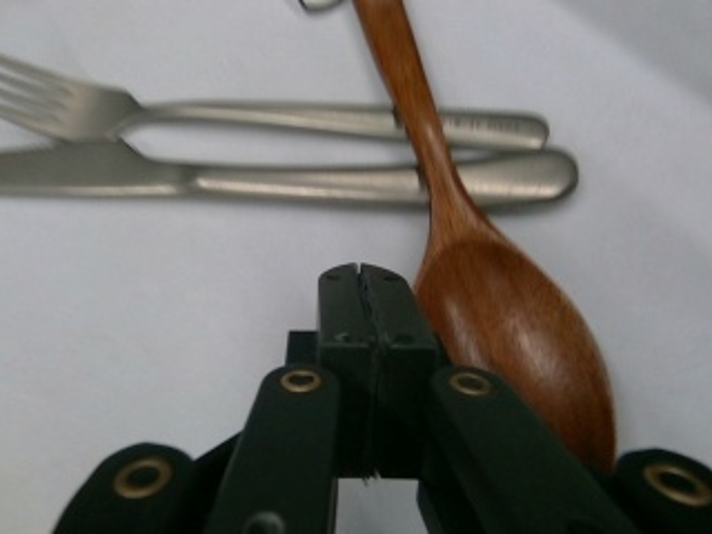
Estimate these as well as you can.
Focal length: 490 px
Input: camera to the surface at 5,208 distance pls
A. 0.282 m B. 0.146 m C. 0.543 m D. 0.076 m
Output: B
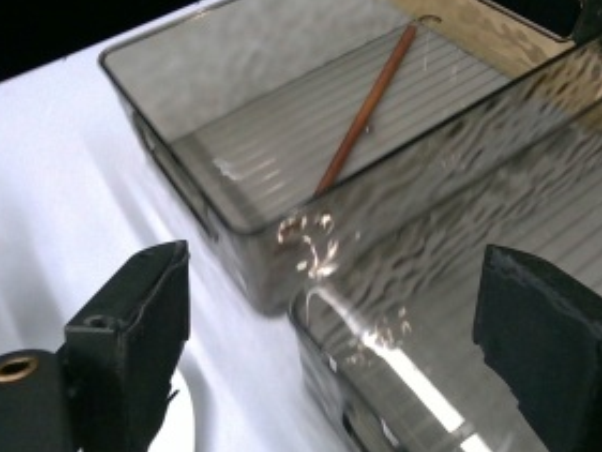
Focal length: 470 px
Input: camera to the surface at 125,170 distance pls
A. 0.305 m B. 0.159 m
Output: A
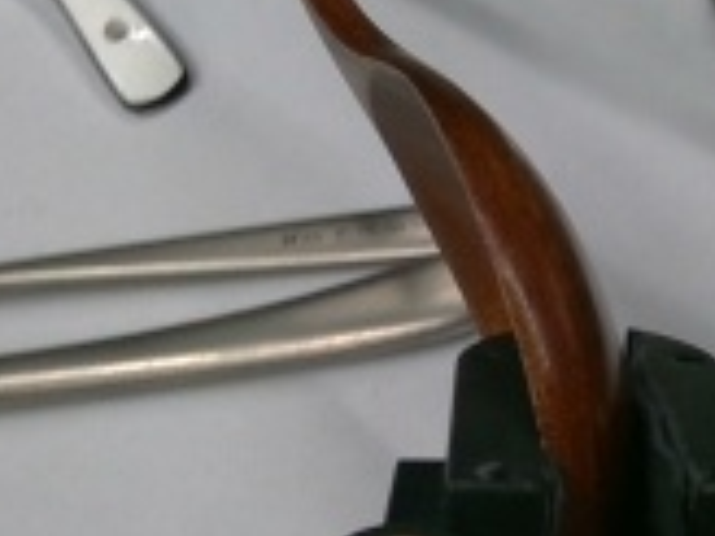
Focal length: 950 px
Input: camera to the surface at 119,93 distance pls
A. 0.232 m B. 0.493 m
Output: A
